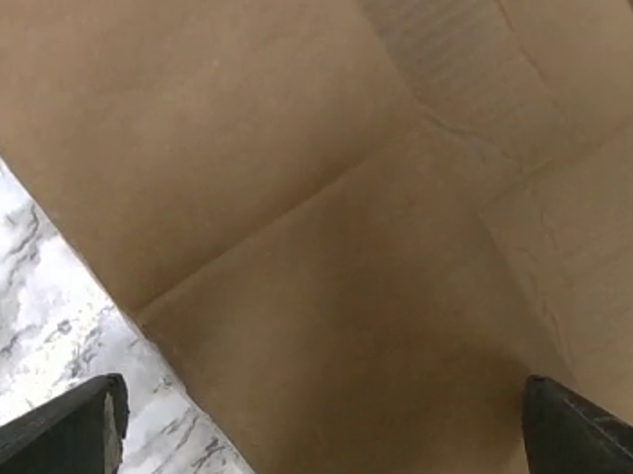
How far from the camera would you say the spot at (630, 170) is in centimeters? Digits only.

20.9

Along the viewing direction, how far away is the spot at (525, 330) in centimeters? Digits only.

13.8

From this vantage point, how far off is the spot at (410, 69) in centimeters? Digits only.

20.2

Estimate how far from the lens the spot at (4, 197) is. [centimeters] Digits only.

20.4

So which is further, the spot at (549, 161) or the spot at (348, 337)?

spot at (549, 161)

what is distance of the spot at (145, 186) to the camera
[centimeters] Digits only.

13.1

